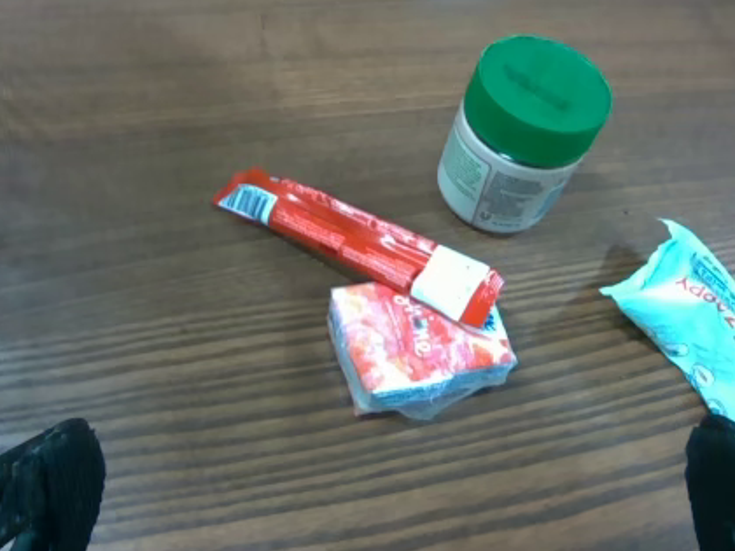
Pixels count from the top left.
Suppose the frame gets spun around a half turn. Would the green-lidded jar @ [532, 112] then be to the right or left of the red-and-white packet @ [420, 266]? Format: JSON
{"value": "left"}
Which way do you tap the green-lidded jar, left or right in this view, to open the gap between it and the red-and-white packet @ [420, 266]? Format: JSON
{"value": "right"}
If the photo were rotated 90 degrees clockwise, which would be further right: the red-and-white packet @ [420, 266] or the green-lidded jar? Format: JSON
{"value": "the green-lidded jar"}
